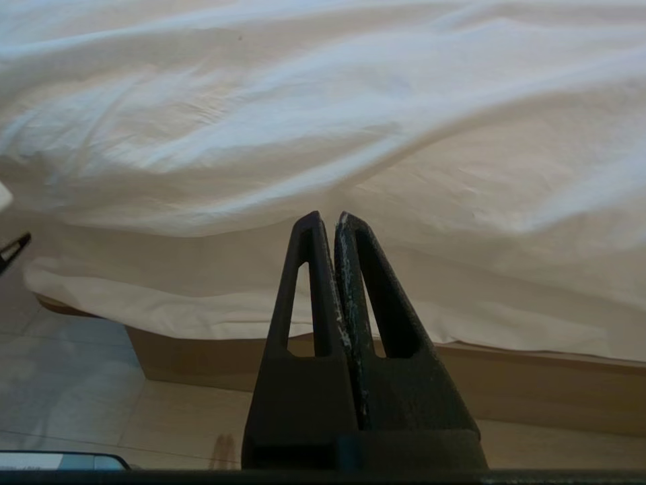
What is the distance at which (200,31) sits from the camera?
369mm

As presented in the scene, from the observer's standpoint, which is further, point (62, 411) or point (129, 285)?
point (62, 411)

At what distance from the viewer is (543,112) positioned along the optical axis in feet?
1.085

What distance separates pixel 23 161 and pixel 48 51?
0.099 metres

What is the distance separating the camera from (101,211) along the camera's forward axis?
39.9cm

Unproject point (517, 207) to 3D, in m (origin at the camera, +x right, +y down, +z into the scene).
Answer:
(0.150, -0.027, 0.341)

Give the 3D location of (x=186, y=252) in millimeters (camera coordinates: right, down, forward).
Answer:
(-154, 12, 477)

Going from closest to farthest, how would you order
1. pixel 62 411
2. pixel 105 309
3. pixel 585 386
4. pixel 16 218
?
pixel 16 218 → pixel 105 309 → pixel 585 386 → pixel 62 411

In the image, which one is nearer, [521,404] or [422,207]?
[422,207]

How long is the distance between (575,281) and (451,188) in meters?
0.150

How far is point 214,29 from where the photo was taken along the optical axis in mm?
370

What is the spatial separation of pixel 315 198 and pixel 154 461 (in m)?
0.589

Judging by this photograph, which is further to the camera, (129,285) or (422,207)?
(129,285)

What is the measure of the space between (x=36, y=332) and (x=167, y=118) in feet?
2.448

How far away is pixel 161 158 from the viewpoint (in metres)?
0.353

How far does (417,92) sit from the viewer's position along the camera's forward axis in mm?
335

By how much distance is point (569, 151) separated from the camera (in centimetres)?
33.7

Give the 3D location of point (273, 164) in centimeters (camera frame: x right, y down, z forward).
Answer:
(-4.1, -6.4, 35.1)

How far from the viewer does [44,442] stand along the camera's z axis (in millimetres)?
717

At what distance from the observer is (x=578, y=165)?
0.338m

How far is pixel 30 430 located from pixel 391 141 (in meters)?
0.809

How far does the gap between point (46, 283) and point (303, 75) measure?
43.3cm

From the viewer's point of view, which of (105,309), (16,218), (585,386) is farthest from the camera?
(585,386)
